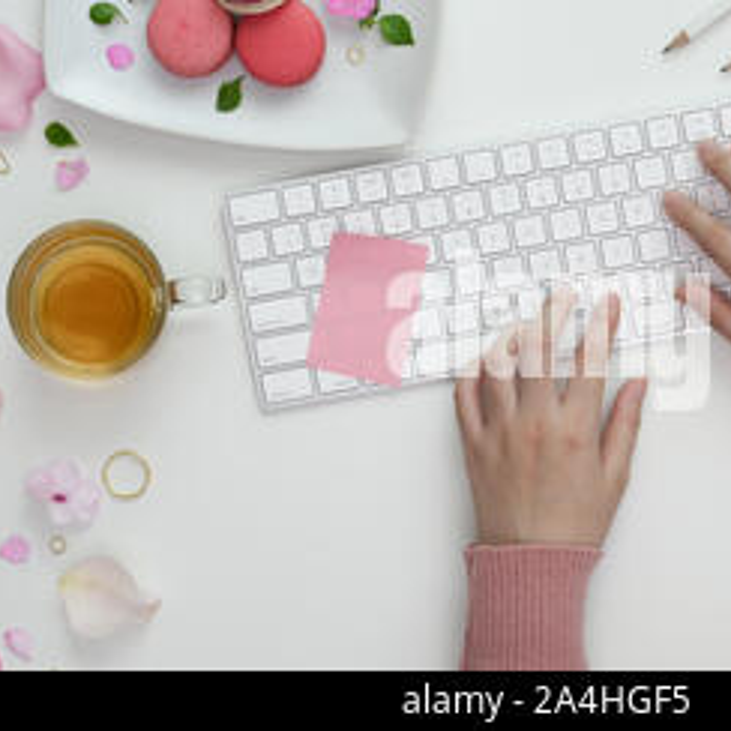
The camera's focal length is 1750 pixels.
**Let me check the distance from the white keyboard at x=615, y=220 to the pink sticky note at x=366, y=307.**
13.4 centimeters

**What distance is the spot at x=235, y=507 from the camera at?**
91.5 centimeters

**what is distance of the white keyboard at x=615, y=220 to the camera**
89.4 centimeters

